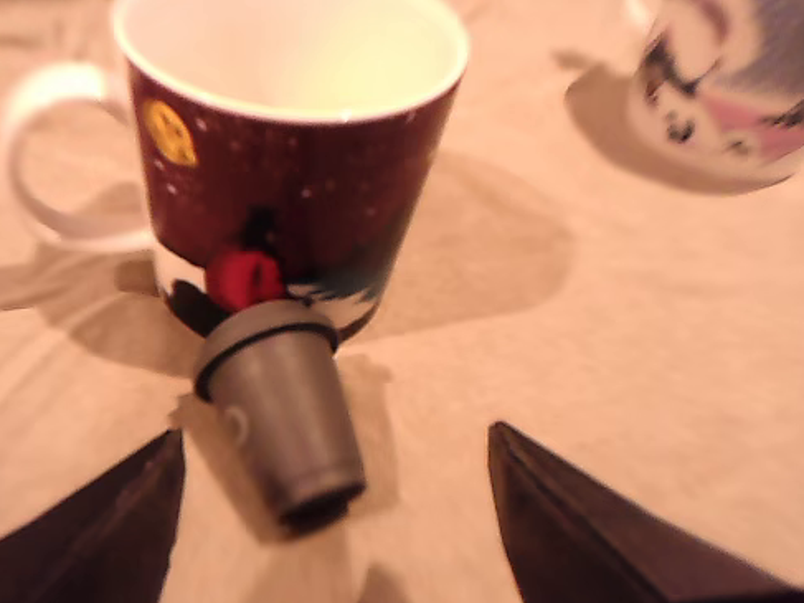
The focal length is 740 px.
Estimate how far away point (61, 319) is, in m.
0.198
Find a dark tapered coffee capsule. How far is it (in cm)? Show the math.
Pixel: (268, 372)
Endpoints: (255, 306), (297, 524)
Size in pixels = √((297 − 255)² + (524 − 306)²) = 222 px
True size ≈ 4.8 cm
Depth = focal length × true size / size in pixels = 740 × 4.8 / 222 = 16.0 cm
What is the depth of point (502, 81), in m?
0.321
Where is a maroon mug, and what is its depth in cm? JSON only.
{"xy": [293, 75], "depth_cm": 21.6}
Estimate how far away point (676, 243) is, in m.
0.251
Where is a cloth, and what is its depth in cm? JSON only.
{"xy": [601, 303], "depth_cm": 22.6}
